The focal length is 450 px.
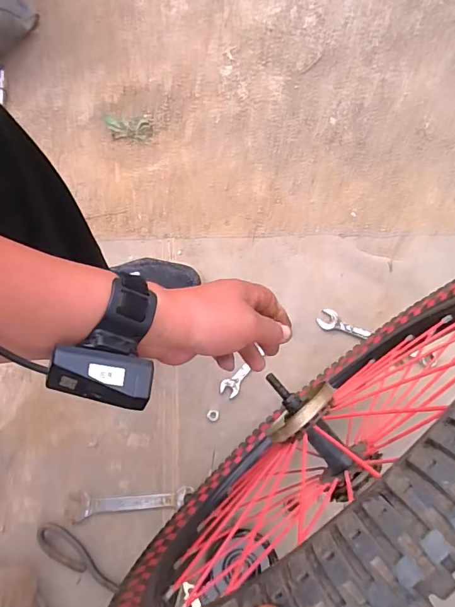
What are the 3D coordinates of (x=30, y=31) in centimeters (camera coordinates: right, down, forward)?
(-41.0, -56.4, 92.7)

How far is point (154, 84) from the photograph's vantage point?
89.8cm

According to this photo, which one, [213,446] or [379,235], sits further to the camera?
[379,235]

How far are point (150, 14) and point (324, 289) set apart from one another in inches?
27.71

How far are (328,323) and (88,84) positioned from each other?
671 mm

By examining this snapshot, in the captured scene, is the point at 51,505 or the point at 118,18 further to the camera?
the point at 118,18

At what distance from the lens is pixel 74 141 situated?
84.7cm

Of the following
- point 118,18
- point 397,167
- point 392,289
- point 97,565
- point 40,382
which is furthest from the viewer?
point 118,18

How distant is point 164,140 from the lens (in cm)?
86.8

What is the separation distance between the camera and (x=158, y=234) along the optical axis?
0.781 metres

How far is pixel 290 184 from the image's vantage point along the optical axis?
0.825 metres

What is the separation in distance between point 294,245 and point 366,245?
0.128m

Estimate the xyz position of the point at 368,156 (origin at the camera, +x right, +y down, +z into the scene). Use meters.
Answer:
(0.269, -0.281, 0.850)

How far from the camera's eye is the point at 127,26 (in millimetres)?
944

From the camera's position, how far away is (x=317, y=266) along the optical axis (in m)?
0.773

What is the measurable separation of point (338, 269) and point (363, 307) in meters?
0.078

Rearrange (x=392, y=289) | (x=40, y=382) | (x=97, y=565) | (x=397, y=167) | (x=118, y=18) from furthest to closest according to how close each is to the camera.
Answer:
1. (x=118, y=18)
2. (x=397, y=167)
3. (x=392, y=289)
4. (x=40, y=382)
5. (x=97, y=565)

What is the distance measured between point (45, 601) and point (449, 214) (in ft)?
2.880

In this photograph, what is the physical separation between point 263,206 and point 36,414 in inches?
20.12

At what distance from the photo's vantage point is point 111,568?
598 mm

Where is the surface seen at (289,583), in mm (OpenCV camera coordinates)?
(28, 125, 198)

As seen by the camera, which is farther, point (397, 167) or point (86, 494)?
point (397, 167)

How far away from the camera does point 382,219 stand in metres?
0.811
